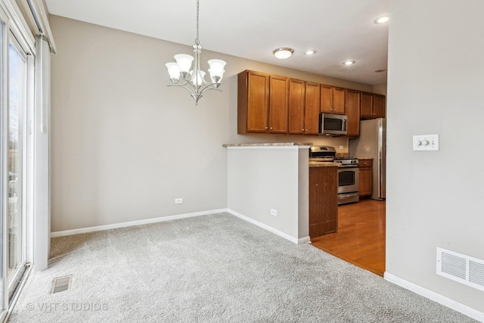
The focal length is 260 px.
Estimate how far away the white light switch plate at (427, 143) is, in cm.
182.8
